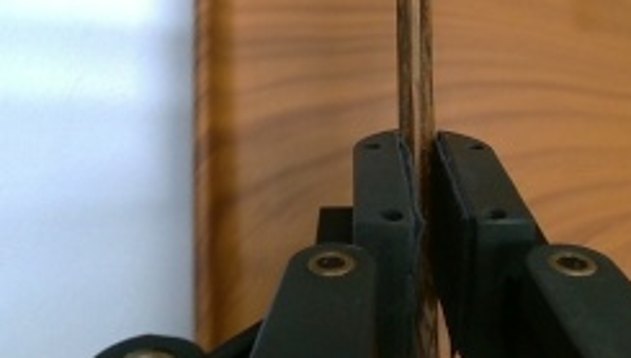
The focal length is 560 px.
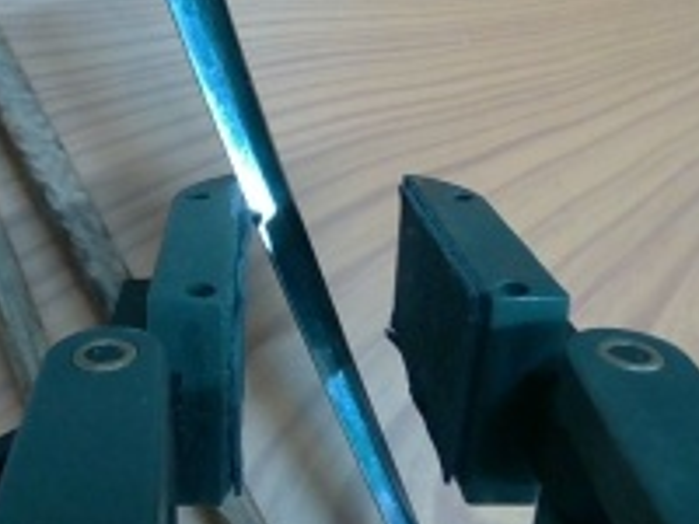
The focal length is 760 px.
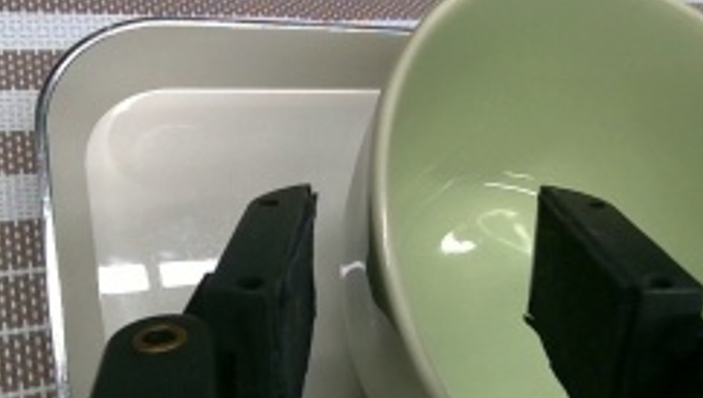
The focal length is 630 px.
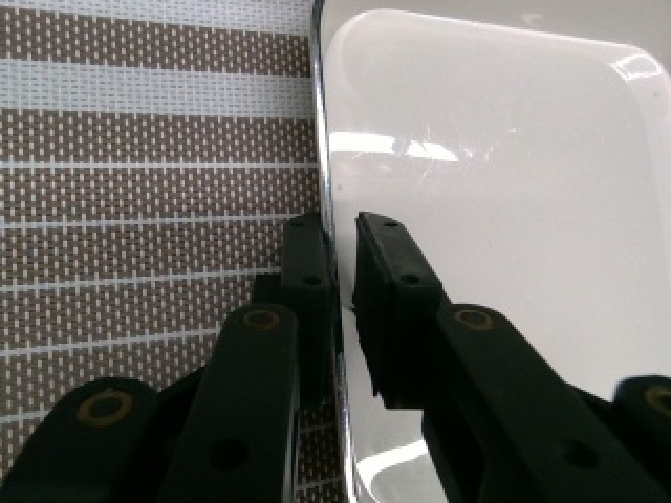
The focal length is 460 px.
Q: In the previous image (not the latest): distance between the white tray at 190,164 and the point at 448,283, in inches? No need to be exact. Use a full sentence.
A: The segment joining the white tray at 190,164 and the point at 448,283 has a length of 3in.
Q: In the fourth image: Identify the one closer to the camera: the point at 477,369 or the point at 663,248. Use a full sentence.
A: Of the point at 477,369 and the point at 663,248, nearest the camera position is the point at 477,369.
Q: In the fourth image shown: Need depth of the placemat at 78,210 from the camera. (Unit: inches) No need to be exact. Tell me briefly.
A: From the lens, the placemat at 78,210 is about 4in away.
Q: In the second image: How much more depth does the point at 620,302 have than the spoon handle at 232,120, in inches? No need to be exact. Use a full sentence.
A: Behind the spoon handle at 232,120, at a greater camera distance, sits the point at 620,302, by 3in.
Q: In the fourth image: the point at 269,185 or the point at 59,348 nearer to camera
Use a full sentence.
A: Depth-wise, of the point at 269,185 and the point at 59,348, the nearer is the point at 59,348.
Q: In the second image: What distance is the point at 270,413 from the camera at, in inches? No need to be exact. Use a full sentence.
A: Seen from the camera, the point at 270,413 lies at a depth of 5in.
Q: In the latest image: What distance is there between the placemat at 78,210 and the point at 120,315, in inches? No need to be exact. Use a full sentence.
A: The Euclidean distance from the placemat at 78,210 to the point at 120,315 measures 1in.
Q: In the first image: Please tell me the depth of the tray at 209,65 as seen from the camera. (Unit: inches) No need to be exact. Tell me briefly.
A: The tray at 209,65 is at a depth of 5in.
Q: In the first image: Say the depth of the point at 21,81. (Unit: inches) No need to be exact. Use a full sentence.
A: Relative to the camera, the point at 21,81 sits at a depth of 5in.
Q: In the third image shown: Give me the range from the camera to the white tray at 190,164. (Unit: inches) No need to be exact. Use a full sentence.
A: Measured from the camera, the white tray at 190,164 is 6in away.
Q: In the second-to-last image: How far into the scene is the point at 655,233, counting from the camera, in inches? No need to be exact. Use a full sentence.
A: The camera sees the point at 655,233 at a depth of 6in.
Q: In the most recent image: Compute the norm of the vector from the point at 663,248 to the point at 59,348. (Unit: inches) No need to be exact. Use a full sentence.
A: The point at 59,348 lies at a distance from the point at 663,248 of about 7in.
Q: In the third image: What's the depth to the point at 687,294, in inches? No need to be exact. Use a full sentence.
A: Along the camera's viewing axis, the point at 687,294 is 3in out.
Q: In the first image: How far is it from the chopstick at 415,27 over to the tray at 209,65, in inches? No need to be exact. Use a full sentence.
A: The Euclidean distance from the chopstick at 415,27 to the tray at 209,65 measures 2in.
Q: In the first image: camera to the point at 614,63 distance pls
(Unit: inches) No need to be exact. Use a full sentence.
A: The distance between the lens and the point at 614,63 is 6in.
